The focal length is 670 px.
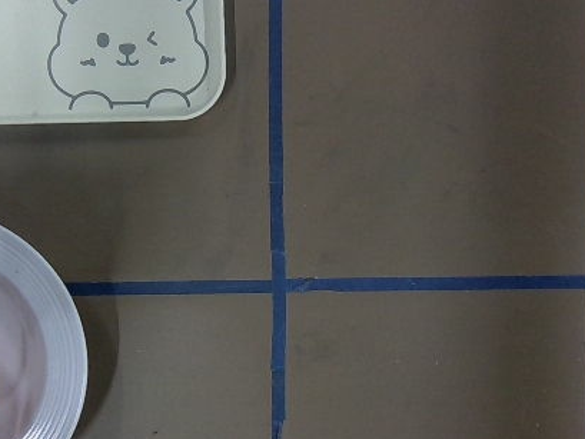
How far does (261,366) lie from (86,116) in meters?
0.225

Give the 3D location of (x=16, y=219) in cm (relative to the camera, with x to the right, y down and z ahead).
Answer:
(-20.3, 0.0, 47.7)

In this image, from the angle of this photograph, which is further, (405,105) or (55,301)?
(405,105)

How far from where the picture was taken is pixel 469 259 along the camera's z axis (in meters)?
0.504

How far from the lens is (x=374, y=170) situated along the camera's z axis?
0.496 m

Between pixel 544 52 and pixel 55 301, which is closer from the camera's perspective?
pixel 55 301

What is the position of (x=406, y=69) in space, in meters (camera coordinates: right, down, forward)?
(0.083, -0.110, 0.495)

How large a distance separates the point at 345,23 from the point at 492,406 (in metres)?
0.304

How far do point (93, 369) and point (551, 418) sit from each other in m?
0.344

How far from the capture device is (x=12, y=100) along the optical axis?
1.548 feet

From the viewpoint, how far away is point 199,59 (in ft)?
1.580

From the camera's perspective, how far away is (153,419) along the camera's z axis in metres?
0.490

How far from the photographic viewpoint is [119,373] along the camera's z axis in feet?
1.599

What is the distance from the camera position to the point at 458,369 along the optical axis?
50.6cm

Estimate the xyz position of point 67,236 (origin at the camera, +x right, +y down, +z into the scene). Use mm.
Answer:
(-166, 13, 481)

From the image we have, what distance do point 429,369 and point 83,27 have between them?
0.358 m

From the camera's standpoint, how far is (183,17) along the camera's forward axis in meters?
0.479

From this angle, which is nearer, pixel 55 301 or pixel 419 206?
pixel 55 301

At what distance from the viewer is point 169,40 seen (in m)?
0.479

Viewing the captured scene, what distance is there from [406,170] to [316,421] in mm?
198

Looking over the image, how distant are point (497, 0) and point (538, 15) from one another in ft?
0.105
